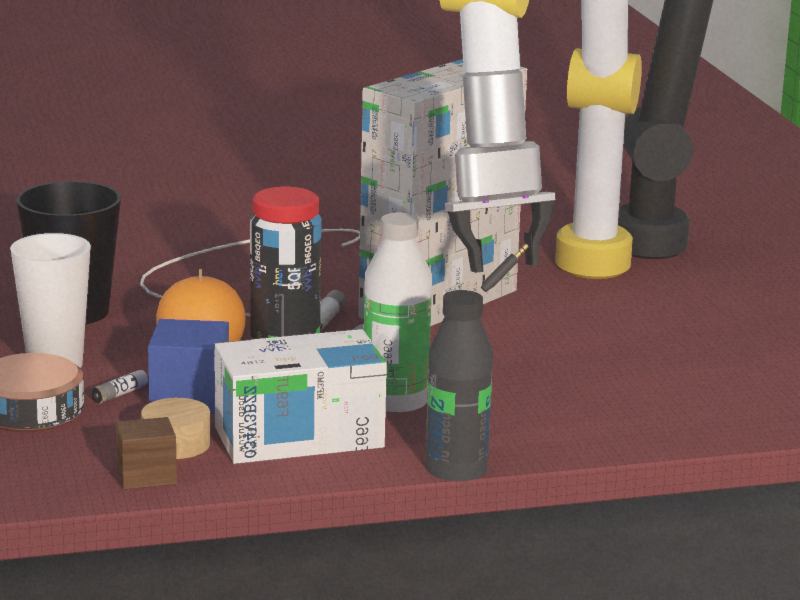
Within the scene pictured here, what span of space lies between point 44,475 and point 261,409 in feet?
0.563

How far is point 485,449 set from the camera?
163.0 cm

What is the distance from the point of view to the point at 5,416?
167.9 centimetres

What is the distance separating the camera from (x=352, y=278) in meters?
2.010

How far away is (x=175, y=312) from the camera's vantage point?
1787 millimetres

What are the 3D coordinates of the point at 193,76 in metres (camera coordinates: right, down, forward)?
(-0.254, -0.275, 2.620)

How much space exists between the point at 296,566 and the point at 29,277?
4.419 feet

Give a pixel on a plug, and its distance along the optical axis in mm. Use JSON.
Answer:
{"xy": [502, 270], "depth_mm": 1630}

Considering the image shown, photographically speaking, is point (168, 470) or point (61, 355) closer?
point (168, 470)

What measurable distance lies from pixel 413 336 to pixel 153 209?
540 millimetres

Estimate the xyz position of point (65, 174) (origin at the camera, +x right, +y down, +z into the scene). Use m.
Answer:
(-0.356, -0.133, 2.267)

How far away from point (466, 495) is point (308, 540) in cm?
149.1

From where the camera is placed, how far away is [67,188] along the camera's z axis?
1916 millimetres

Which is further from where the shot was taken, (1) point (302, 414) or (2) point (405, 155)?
(2) point (405, 155)

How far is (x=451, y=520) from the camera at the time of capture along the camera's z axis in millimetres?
3166

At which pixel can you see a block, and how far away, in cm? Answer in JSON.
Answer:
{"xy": [185, 359], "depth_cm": 170.8}

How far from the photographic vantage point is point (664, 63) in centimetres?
202.0

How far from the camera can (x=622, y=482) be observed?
5.455 feet

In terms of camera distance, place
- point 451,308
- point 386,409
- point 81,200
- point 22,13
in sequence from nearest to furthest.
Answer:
point 451,308 < point 386,409 < point 81,200 < point 22,13
